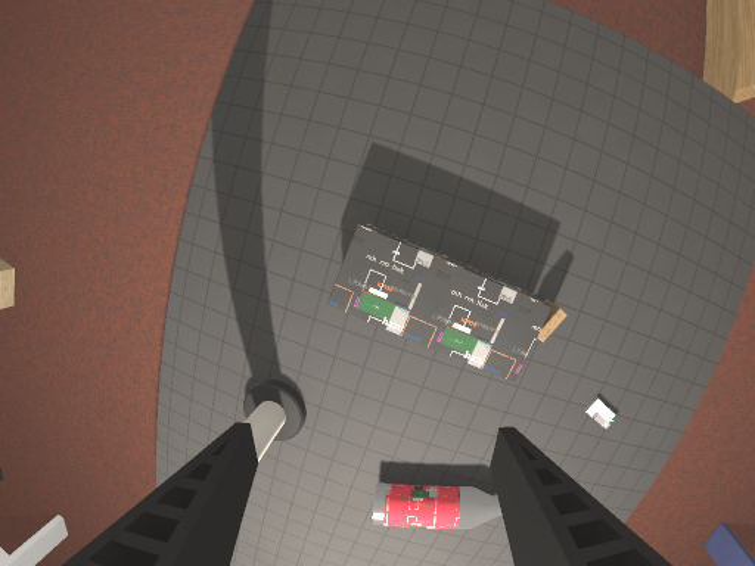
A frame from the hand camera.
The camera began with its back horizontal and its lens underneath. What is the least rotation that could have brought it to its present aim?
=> 12°
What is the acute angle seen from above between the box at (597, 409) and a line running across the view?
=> 38°
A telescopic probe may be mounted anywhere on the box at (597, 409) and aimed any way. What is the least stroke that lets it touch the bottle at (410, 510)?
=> 157 millimetres
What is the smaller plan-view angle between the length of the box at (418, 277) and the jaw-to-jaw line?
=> 21°
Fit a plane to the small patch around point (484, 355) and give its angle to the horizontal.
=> 0°
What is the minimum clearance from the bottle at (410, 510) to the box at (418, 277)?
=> 190 millimetres
